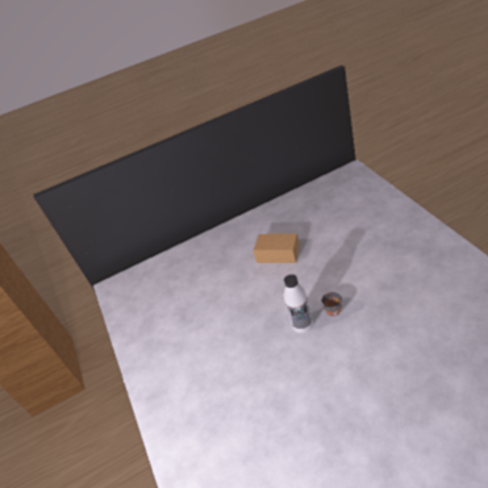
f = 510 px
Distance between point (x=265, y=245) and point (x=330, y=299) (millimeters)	252
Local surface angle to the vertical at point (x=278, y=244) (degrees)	89
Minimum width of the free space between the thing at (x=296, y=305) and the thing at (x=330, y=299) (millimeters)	32
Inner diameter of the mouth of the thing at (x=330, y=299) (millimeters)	45
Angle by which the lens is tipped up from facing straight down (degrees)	50
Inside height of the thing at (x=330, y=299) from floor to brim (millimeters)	32
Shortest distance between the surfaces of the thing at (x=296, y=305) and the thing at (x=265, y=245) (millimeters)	182
